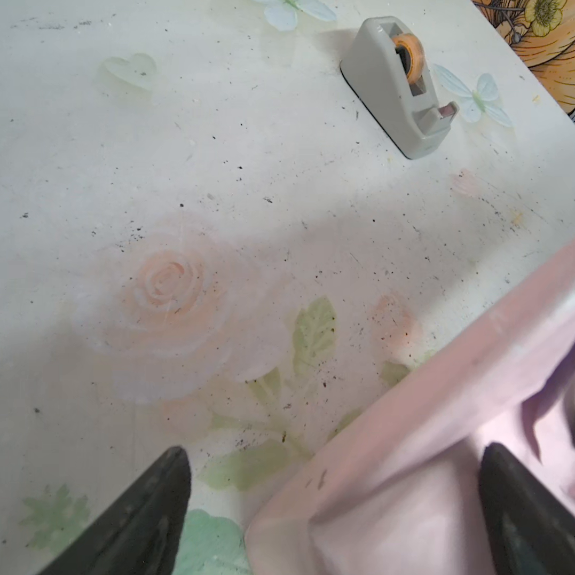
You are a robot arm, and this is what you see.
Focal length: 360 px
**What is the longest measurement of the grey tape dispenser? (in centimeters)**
Maybe 12.0 centimetres.

